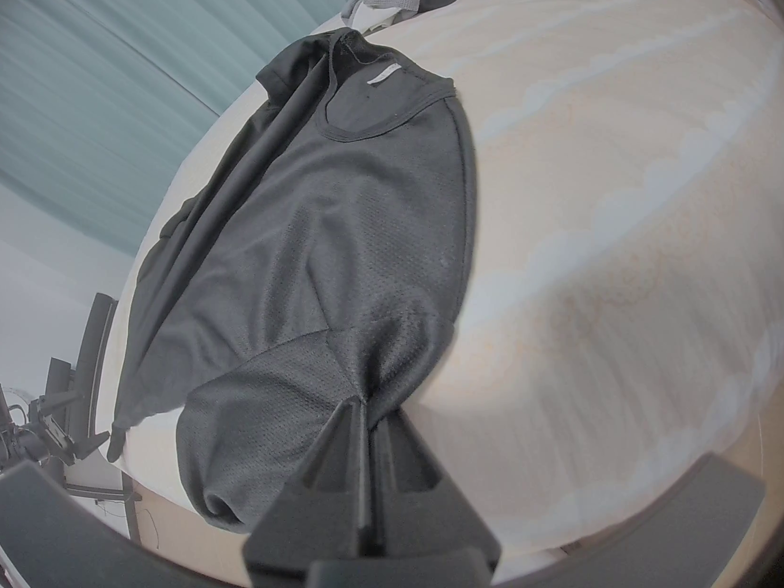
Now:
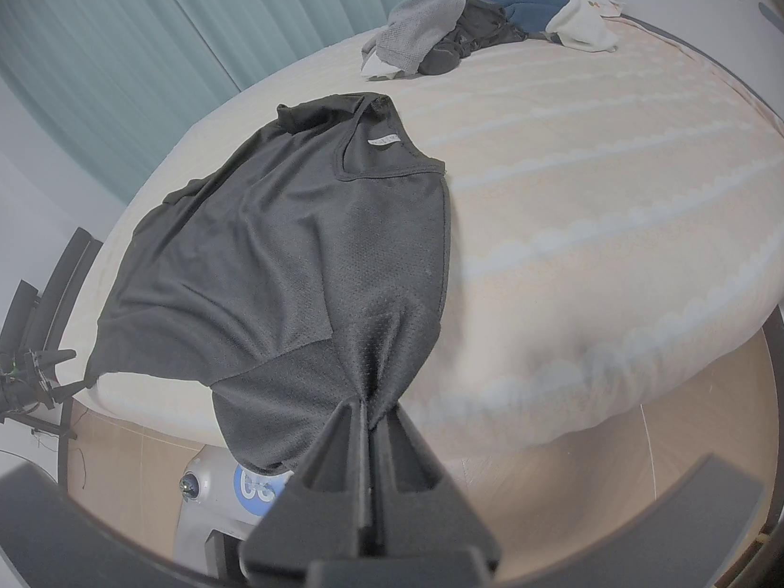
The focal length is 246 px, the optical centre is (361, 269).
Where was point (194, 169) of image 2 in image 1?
[188, 194]
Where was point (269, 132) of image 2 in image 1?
[262, 118]
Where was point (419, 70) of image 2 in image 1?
[420, 6]
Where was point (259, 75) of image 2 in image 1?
[235, 95]
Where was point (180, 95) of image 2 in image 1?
[163, 137]
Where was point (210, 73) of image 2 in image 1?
[186, 106]
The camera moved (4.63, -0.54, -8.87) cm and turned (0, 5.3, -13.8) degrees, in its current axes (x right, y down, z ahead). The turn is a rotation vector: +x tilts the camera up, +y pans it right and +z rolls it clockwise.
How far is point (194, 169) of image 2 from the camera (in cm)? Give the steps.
Match in image 1: (188, 194)
Lens distortion: too large to triangulate
Depth by eye ≈ 51.0 cm
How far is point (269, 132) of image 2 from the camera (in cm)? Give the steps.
Match in image 1: (262, 118)
Lens distortion: too large to triangulate
Depth by eye ≈ 35.0 cm
